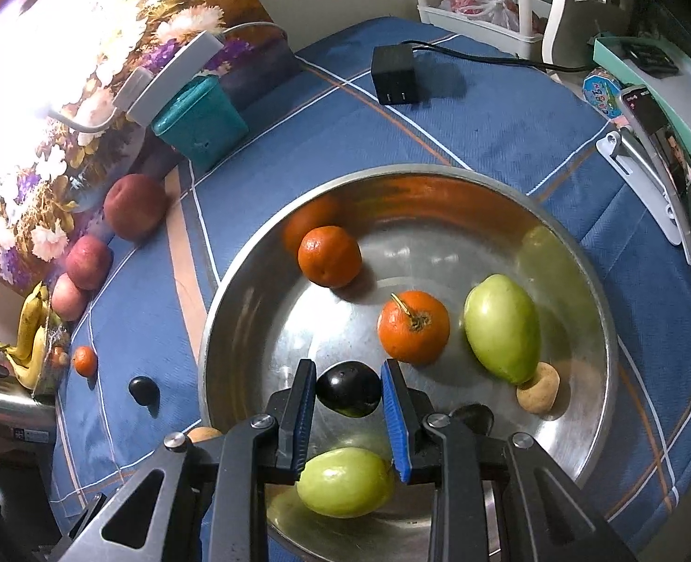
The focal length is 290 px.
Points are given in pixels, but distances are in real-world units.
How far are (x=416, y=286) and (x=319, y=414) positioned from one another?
0.316 ft

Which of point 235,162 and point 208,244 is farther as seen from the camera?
point 235,162

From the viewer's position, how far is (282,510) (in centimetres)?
12.1

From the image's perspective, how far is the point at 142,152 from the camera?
0.271 metres

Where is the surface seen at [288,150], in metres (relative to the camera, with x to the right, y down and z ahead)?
(-0.052, -0.120, 0.239)

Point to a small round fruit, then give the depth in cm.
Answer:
(537, 388), 10.8 cm

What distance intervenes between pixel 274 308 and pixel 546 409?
172 mm

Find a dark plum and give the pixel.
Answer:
(348, 388)

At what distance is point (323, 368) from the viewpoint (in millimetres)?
166

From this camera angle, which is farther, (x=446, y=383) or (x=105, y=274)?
(x=105, y=274)

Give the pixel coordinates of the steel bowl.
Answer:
(598, 300)

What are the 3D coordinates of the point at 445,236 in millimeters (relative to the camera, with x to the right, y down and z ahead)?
(61, -28, 166)

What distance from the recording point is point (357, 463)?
11.3cm

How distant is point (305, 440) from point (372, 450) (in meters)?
0.085

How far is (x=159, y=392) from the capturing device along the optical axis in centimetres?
19.7

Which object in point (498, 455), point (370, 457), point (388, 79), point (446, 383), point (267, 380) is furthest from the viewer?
point (388, 79)

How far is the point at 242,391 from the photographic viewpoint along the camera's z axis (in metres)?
0.163

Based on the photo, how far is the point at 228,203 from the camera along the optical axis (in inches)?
9.40

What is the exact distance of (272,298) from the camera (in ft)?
0.597

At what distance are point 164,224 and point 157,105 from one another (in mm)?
132

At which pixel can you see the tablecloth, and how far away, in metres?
[486, 128], 0.188 metres
